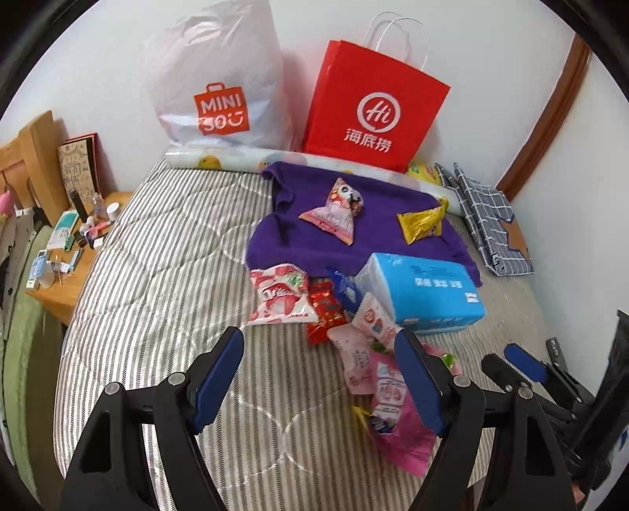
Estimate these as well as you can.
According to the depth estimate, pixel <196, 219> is 30.3 cm from the camera.
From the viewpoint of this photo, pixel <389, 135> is 41.6 cm away.
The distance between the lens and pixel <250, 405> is 18.2 cm.
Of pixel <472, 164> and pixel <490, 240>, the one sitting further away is pixel <472, 164>.
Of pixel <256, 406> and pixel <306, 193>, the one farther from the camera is pixel <306, 193>.
